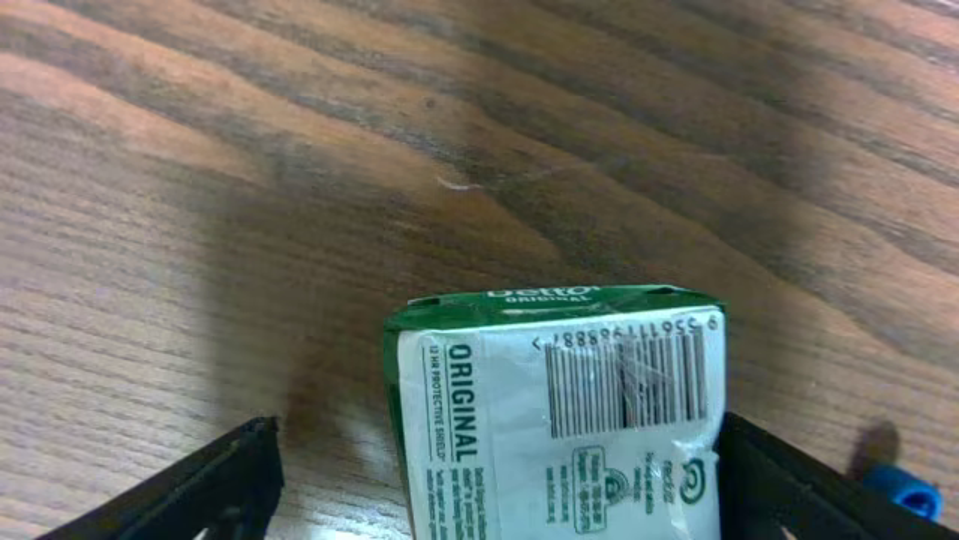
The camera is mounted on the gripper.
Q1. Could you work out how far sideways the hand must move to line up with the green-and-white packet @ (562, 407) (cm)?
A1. right by 1.3

